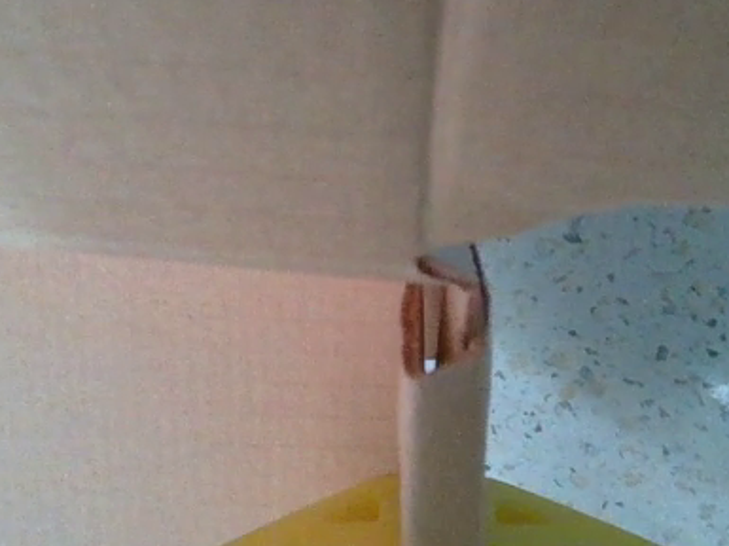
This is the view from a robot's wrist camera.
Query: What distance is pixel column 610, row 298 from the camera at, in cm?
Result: The depth is 13.3 cm.
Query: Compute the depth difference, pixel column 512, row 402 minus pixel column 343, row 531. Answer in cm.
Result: Around 7.9 cm deeper.
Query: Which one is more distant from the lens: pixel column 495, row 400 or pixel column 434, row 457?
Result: pixel column 495, row 400
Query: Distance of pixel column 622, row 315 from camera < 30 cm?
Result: Yes.
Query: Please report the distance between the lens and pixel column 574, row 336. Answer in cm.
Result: Roughly 14.0 cm from the viewpoint.
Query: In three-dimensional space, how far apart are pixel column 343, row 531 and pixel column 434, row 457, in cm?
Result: It's about 3.2 cm.
